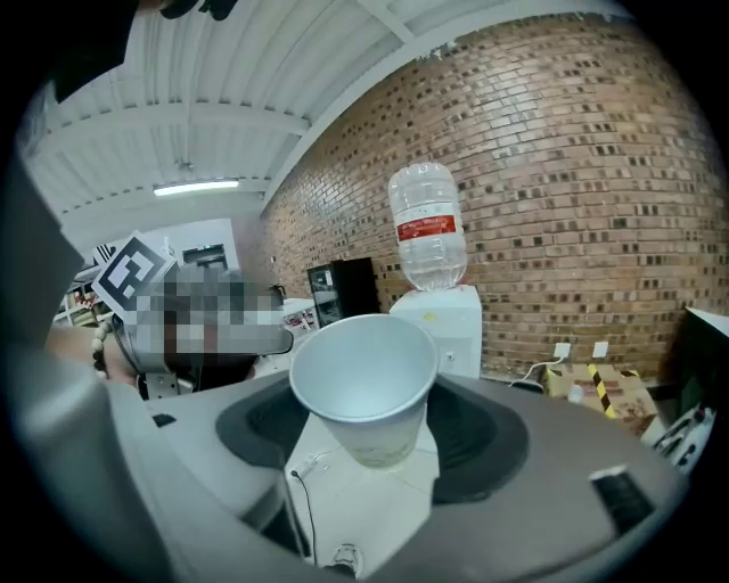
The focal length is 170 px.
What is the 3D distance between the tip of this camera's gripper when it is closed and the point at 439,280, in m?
0.507

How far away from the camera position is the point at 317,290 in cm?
127.0

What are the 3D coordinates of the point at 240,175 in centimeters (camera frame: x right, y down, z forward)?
(-206.5, -186.9, 214.3)

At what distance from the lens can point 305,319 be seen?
4.580ft

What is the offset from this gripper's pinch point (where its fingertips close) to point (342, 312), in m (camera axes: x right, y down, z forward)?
(-0.153, 0.102, 1.017)

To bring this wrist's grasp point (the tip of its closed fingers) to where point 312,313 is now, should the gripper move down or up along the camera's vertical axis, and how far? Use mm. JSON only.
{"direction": "down", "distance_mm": 156}

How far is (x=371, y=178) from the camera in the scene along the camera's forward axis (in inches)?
44.45

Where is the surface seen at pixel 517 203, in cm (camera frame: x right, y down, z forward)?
(73.0, -41.6, 61.5)

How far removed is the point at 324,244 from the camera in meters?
1.737

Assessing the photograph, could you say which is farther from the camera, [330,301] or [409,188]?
[330,301]

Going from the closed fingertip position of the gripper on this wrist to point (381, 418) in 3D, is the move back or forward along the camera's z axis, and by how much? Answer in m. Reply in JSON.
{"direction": "back", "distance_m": 0.056}

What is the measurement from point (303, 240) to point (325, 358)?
84.46 inches

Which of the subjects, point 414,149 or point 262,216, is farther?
point 262,216

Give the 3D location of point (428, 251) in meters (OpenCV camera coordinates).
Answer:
(0.192, -0.118, 0.504)

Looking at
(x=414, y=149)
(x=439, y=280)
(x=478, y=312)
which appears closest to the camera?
(x=478, y=312)

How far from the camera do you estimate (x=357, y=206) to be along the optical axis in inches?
51.14

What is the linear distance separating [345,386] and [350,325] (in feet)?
0.130

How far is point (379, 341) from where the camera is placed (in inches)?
3.90

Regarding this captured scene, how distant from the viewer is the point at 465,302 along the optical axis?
1.502 feet

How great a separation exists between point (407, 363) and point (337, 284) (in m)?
1.030

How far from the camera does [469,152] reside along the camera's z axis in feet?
2.220

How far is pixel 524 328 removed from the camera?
0.725 meters

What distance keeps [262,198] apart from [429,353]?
12.719 ft

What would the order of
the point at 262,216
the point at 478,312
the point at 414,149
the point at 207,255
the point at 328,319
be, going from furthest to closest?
the point at 207,255 → the point at 262,216 → the point at 328,319 → the point at 414,149 → the point at 478,312

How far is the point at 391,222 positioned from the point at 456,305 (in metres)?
0.856

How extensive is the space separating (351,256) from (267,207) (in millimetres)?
2367

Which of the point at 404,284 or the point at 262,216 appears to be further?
the point at 262,216
